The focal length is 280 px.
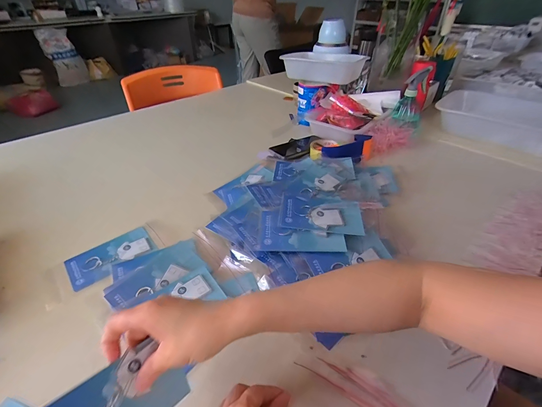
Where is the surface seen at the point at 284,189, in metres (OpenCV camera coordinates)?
(0.026, -0.028, 0.547)

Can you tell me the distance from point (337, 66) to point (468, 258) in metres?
0.637

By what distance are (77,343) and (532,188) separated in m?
0.926

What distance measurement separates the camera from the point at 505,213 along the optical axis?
0.564 metres

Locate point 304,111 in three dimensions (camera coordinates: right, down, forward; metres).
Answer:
(0.108, -0.297, 0.899)

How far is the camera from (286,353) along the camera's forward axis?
13.73 inches

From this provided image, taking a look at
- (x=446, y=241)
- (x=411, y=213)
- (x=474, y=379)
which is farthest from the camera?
(x=411, y=213)

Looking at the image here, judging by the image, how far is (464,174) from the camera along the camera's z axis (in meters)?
0.680

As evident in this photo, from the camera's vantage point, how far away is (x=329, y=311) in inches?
10.94

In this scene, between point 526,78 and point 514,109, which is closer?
point 514,109

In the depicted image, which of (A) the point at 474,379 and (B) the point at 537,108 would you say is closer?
(A) the point at 474,379

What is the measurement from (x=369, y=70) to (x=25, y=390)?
109.1cm

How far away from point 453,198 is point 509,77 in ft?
2.717

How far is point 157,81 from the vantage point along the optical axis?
1259mm

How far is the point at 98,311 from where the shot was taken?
395mm

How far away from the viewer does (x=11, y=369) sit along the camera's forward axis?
349 mm

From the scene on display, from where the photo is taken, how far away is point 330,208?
481 mm

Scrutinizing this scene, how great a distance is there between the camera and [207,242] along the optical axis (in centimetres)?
47.4

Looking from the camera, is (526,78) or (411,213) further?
(526,78)

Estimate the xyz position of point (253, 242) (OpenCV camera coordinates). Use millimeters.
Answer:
(-29, 63, 454)

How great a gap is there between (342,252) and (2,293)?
1.739 feet

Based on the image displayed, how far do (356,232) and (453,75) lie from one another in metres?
1.045

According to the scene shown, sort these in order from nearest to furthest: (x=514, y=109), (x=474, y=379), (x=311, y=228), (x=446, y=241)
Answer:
(x=474, y=379), (x=311, y=228), (x=446, y=241), (x=514, y=109)
